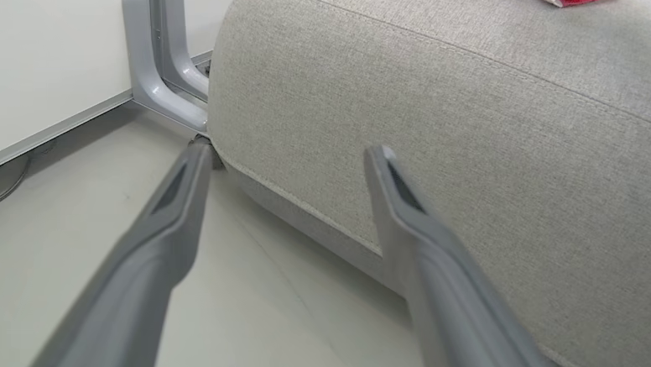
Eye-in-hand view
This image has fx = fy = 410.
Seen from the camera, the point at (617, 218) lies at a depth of 29.0 centimetres.
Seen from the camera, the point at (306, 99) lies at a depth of 37.8 centimetres.
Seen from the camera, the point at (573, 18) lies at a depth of 32.9 centimetres.
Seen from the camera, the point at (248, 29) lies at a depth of 39.0 centimetres.
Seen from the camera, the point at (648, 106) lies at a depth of 27.8 centimetres.
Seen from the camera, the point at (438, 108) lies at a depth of 32.1 centimetres.
